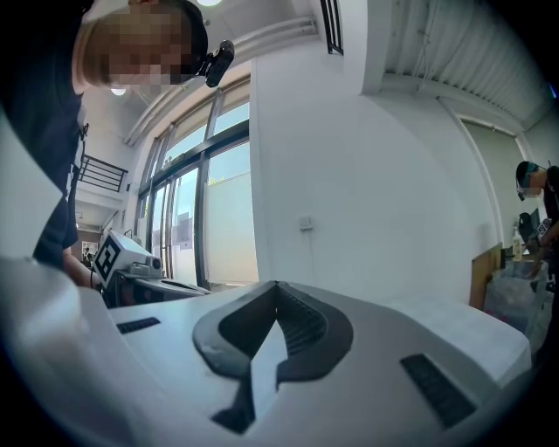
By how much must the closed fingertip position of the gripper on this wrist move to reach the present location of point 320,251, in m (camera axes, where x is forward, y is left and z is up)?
(0.699, -0.262, -0.144)

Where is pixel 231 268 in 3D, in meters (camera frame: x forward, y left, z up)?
(1.317, 0.513, -0.519)

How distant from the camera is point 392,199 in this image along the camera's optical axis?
70.9cm

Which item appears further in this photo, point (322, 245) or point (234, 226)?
point (234, 226)

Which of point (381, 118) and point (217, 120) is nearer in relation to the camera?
point (381, 118)

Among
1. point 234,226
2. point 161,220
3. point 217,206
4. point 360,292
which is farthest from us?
point 161,220

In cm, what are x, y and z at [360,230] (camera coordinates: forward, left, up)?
(75.0, -50.2, -6.9)

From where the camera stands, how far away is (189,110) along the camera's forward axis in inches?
94.92

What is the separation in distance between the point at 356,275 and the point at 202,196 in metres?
1.851

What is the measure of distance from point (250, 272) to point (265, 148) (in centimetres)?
116.6

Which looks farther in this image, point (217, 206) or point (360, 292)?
point (217, 206)

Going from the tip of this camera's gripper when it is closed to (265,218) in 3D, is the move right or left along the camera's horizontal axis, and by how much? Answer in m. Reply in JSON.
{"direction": "left", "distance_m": 0.094}

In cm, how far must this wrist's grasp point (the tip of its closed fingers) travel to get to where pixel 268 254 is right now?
81.5

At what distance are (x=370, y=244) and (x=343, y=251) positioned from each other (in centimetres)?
17.8

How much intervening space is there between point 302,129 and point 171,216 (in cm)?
218.9

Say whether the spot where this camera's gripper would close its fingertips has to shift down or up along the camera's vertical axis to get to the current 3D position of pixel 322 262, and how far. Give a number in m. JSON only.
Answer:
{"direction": "down", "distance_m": 0.215}

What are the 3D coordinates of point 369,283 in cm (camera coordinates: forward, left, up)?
(68.1, -55.2, -39.3)

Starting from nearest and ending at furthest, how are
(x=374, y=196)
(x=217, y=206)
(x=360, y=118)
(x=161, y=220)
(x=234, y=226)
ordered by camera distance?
(x=374, y=196) → (x=360, y=118) → (x=234, y=226) → (x=217, y=206) → (x=161, y=220)

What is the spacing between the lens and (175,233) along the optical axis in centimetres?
167.1

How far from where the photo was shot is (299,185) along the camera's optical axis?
2.985ft

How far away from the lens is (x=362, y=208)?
0.765m

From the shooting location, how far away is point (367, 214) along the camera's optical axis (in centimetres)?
75.1

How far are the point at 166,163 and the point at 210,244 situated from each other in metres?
1.996

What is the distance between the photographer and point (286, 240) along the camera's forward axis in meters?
0.878

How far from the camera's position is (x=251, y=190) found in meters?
1.006

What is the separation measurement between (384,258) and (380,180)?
51.7cm

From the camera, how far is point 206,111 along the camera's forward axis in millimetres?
2158
